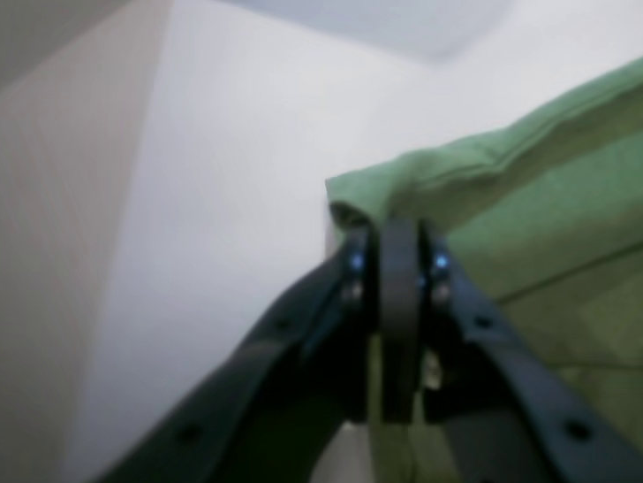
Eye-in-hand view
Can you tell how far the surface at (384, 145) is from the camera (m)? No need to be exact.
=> Close to 0.23 metres.
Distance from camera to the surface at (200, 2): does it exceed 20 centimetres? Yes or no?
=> Yes.
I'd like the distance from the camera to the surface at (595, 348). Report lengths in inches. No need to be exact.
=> It's roughly 7 inches from the lens.
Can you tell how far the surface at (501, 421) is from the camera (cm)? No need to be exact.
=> It's 7 centimetres away.
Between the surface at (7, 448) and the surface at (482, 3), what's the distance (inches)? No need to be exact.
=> Roughly 14 inches.
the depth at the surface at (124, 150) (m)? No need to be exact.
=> The camera is 0.28 metres from the surface at (124, 150).
